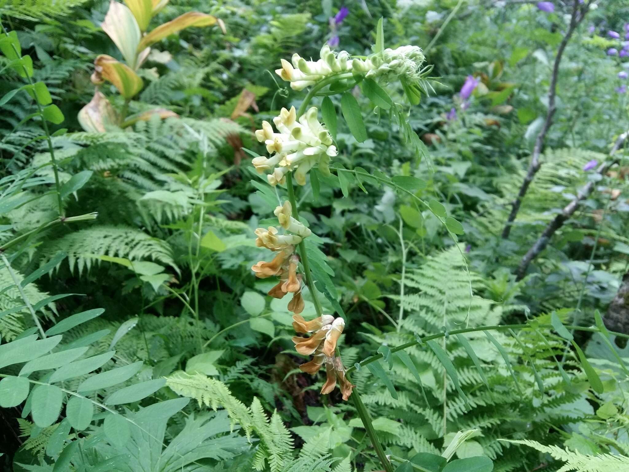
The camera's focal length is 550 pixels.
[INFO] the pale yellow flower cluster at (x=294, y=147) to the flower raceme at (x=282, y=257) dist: 2 in
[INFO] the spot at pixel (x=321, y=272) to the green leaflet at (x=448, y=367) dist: 3 in
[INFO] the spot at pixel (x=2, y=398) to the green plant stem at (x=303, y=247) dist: 5 in
